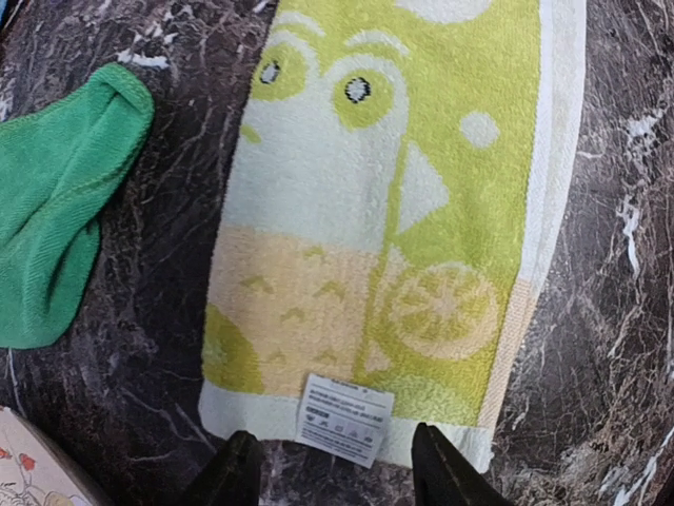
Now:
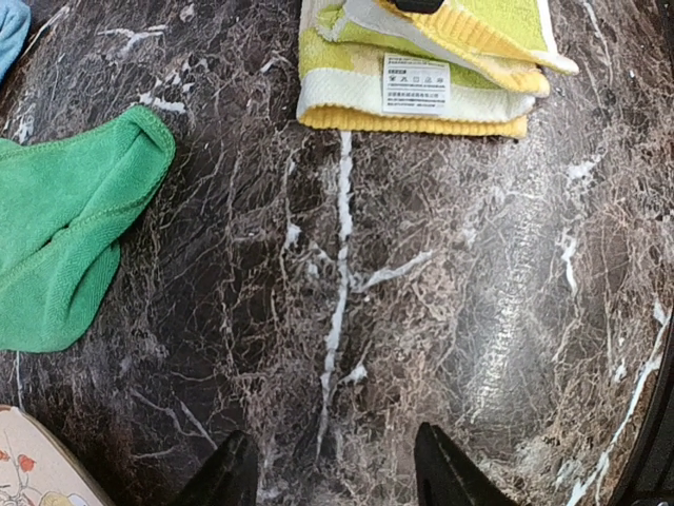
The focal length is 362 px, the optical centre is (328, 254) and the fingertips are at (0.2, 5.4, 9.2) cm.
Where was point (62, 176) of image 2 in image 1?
[37, 153]
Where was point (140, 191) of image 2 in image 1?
[115, 161]
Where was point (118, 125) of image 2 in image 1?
[88, 88]
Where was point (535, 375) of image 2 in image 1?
[588, 373]
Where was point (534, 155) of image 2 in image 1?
[590, 105]
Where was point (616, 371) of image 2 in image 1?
[673, 366]
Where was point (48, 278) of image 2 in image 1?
[24, 270]
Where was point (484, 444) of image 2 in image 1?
[526, 452]
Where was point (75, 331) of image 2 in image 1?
[57, 326]
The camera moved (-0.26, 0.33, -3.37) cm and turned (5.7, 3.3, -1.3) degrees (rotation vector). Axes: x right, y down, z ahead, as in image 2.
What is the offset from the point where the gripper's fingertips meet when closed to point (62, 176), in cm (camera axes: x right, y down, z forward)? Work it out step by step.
Match in image 1: (37, 153)
Lens distortion: too large to triangulate
Estimated depth ≈ 17.5 cm
Right of the camera ≈ -16.1 cm
Down from the camera ≈ -4.7 cm
From the fingertips = (right, down, depth) - fingertips = (-16.1, -4.7, 17.5) - (0.2, 5.4, 9.2) = (-16.3, -10.1, 8.3) cm
If I closed now, would that point be between the fingertips? no
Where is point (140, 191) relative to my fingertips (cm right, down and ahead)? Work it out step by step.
Match in image 1: (115, 161)
Lens distortion: too large to triangulate
Estimated depth ≈ 16.8 cm
Right of the camera ≈ -9.7 cm
Down from the camera ≈ -3.2 cm
From the fingertips = (right, down, depth) - fingertips = (-9.7, -3.2, 16.8) - (0.2, 5.4, 9.2) = (-9.9, -8.6, 7.6) cm
If I closed now, would that point be between the fingertips? no
